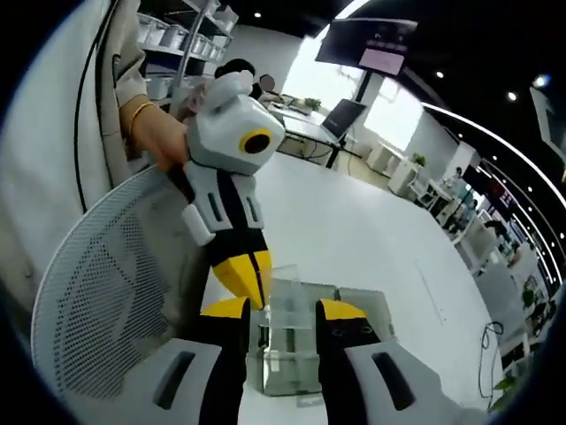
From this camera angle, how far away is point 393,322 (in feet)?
0.939

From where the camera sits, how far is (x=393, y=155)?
378.5 centimetres

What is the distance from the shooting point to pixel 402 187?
124.25 inches

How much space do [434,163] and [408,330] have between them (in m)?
6.165

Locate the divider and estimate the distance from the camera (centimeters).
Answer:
(285,285), 14.1 centimeters

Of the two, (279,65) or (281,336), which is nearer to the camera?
(281,336)

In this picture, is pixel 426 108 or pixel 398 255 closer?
pixel 398 255

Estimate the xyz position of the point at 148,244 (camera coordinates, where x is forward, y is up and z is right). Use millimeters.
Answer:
(187, -36, -170)

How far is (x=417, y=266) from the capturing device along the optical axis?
18.31 inches

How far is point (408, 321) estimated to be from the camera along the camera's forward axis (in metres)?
0.294

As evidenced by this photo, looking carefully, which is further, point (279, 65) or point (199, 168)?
point (279, 65)

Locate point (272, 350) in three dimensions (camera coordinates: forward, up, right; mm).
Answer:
(204, -179, -15)

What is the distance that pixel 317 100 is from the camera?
2.799 m

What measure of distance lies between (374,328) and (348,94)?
4906 mm

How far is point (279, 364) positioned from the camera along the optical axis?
190 mm

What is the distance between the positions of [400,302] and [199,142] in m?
0.465

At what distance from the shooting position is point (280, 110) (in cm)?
213.2

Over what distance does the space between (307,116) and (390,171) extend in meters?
2.734
